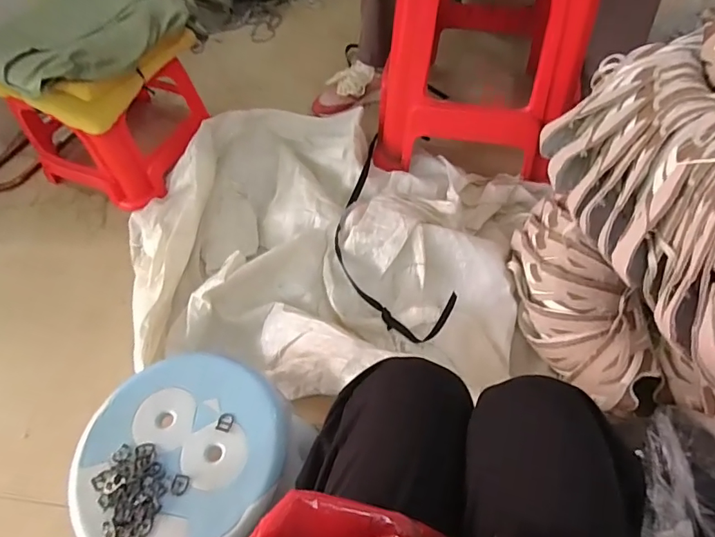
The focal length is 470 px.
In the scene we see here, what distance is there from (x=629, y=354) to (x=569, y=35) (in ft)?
1.628

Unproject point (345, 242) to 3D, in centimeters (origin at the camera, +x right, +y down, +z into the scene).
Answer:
(-2.0, -4.5, 80.6)

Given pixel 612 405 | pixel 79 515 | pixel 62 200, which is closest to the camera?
pixel 79 515

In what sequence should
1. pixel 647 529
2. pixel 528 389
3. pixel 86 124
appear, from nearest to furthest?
pixel 528 389
pixel 647 529
pixel 86 124

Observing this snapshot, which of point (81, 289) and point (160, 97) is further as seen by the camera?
point (160, 97)

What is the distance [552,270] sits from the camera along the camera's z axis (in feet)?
2.281

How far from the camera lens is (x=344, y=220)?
2.736 ft

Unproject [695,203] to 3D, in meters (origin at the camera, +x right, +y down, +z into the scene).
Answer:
(0.386, -0.074, 0.514)

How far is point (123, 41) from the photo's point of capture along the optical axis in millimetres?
786

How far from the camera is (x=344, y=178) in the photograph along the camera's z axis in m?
0.939

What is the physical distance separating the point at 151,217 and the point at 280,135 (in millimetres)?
316

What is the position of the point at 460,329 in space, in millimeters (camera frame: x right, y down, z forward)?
(170, 101, 771)

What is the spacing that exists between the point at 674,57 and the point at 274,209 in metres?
0.691

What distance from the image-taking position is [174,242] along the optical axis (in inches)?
31.54

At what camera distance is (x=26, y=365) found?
806 millimetres

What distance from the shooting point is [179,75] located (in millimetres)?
955

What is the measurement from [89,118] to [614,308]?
885 mm

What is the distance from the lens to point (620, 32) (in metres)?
0.895

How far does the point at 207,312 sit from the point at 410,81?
0.542 meters

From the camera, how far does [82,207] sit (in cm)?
97.8

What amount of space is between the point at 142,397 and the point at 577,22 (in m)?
0.807

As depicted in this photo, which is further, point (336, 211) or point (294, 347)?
point (336, 211)
